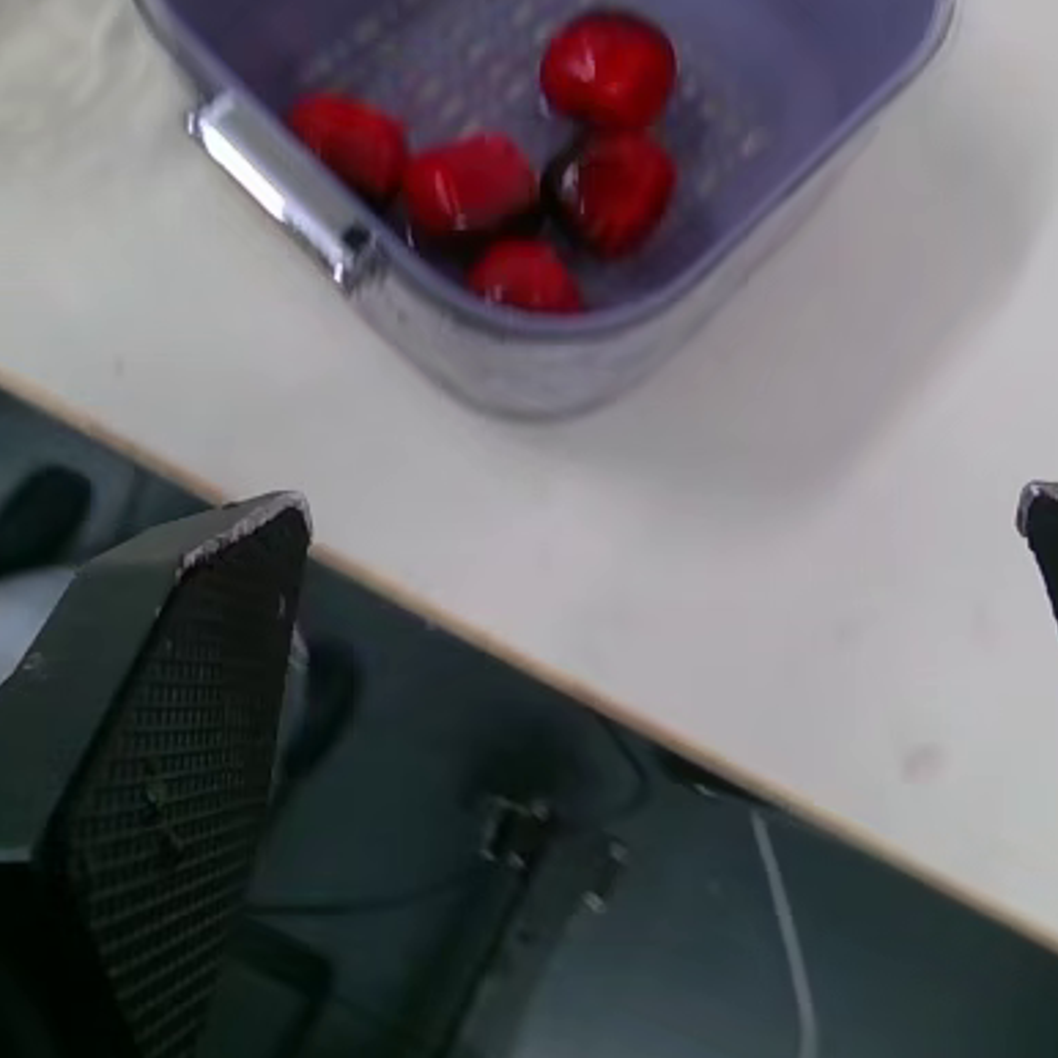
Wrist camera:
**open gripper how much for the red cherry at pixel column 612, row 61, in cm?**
Best guess: 3.1 centimeters.

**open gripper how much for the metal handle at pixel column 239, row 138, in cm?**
Best guess: 1.3 centimeters.

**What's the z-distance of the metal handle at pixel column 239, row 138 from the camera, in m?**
The depth is 0.200 meters.

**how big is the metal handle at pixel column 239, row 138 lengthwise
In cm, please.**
Around 4.3 centimeters, longest side.

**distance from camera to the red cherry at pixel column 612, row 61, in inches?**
It's about 9.9 inches away.

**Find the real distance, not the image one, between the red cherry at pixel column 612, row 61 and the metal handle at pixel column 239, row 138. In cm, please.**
Approximately 9.3 centimeters.

